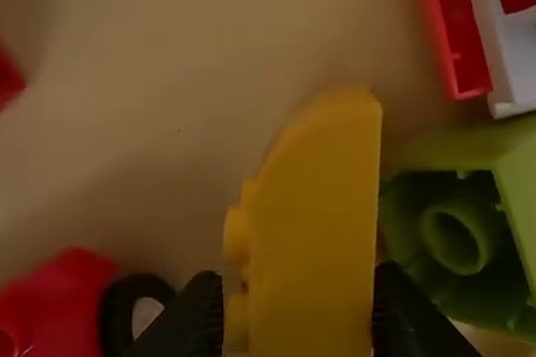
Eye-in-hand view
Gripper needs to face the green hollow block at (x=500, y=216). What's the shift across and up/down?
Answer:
Approximately 0.033 meters to the right and 0.021 meters up.
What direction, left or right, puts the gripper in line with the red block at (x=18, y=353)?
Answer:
That's left.
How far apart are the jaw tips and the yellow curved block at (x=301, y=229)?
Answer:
Around 0.033 meters, I'd say.
